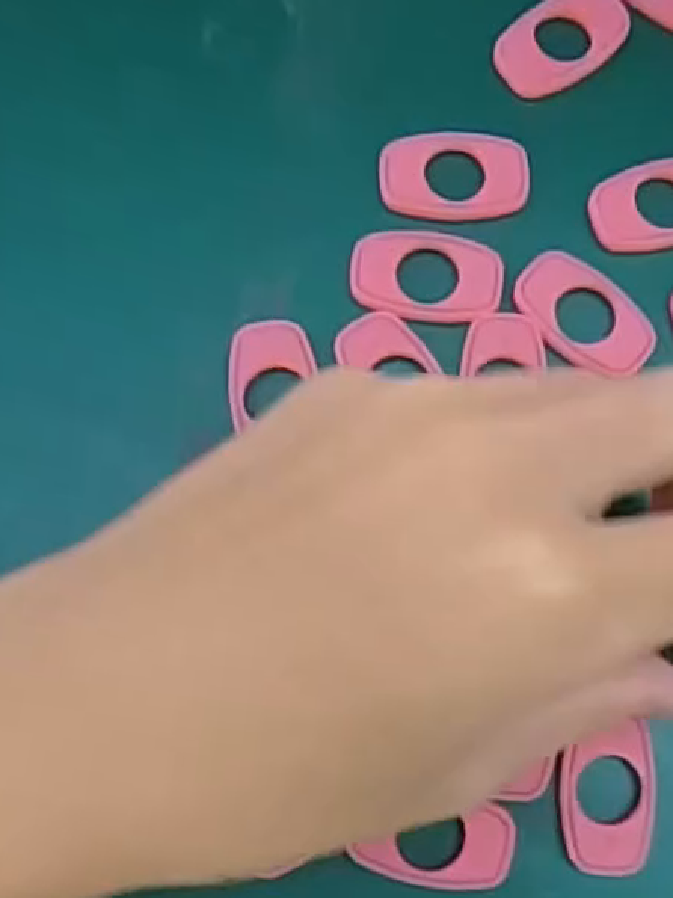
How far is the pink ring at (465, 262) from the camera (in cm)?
21.4
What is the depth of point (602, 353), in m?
0.214
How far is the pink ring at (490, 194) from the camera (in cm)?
22.0
